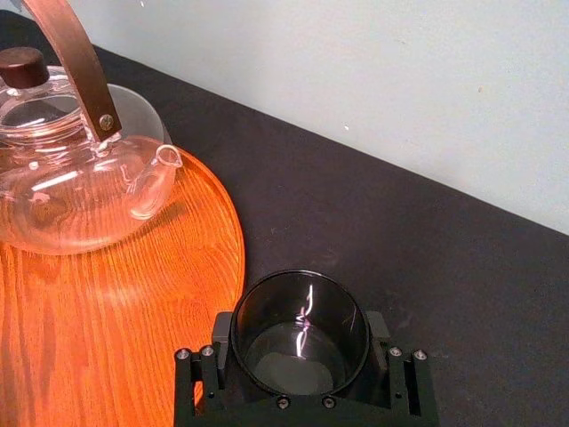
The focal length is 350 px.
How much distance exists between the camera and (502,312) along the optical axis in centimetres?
24.1

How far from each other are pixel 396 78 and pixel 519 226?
0.540ft

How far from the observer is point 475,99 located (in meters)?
0.27

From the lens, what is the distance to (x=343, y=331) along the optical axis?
7.26 inches

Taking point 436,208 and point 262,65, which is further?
point 262,65

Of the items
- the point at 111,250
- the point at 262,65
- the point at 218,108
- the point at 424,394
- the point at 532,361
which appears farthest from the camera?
the point at 218,108

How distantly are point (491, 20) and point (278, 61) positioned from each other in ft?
0.63

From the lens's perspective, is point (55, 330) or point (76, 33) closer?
point (76, 33)

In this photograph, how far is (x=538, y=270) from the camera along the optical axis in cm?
26.7

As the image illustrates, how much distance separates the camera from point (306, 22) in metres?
0.31

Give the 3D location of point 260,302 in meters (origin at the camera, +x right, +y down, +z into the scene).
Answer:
(-0.014, 0.044, 0.188)

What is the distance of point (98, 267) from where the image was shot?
0.832 ft

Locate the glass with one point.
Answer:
[301,334]

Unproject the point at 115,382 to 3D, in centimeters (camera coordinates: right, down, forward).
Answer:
(-9.9, 9.5, 20.0)

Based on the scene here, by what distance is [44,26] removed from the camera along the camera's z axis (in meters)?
0.17

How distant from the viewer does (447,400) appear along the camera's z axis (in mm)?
201

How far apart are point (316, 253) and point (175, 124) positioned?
23.3 centimetres

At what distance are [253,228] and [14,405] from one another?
18.3 centimetres
